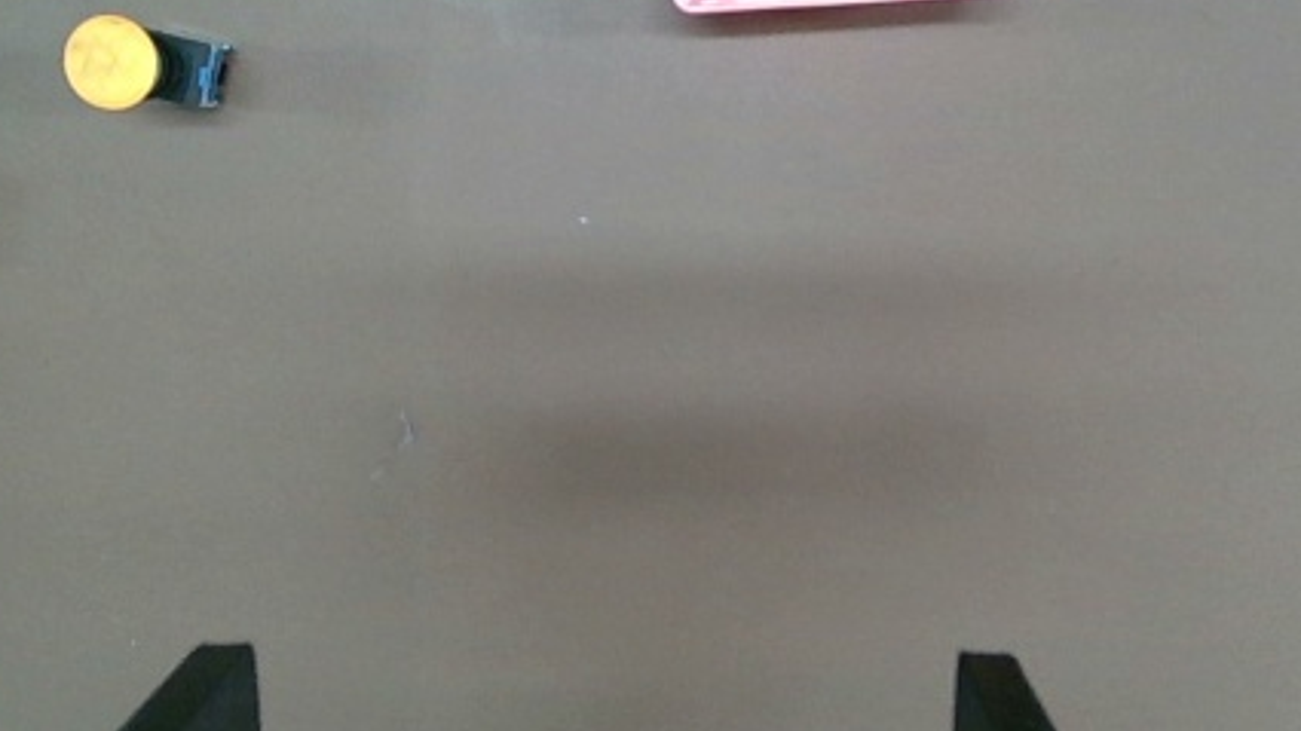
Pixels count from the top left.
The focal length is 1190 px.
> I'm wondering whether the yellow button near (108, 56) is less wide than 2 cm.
No.
